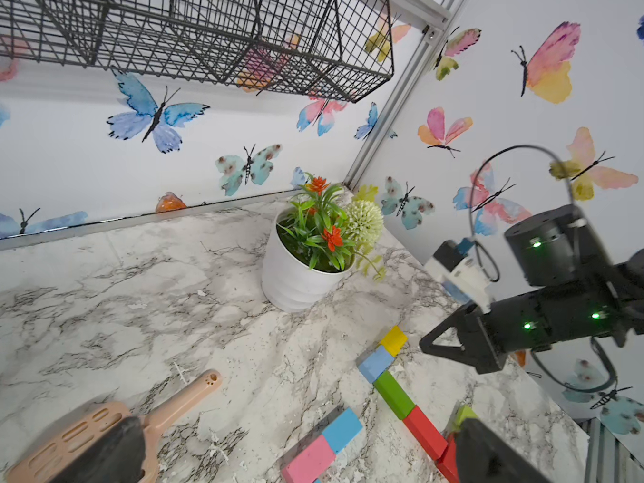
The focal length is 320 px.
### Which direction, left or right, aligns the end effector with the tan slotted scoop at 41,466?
Left.

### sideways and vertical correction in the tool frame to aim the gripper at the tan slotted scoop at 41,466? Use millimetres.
To center the tan slotted scoop at 41,466 on the tool axis, the gripper moves 216 millimetres to the left and 185 millimetres down.

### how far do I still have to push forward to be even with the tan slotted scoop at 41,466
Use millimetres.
Around 100 millimetres forward.

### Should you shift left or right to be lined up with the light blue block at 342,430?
right

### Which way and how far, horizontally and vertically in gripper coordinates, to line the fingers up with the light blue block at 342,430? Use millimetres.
The sideways and vertical offset from the gripper's axis to the light blue block at 342,430 is 56 millimetres to the right and 284 millimetres down.

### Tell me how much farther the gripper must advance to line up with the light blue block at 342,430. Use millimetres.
Something like 200 millimetres.

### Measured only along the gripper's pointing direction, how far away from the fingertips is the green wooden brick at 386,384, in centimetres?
Around 27.6 centimetres to go.

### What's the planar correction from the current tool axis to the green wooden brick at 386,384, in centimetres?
It's 13.2 centimetres to the right and 29.5 centimetres down in the gripper's frame.

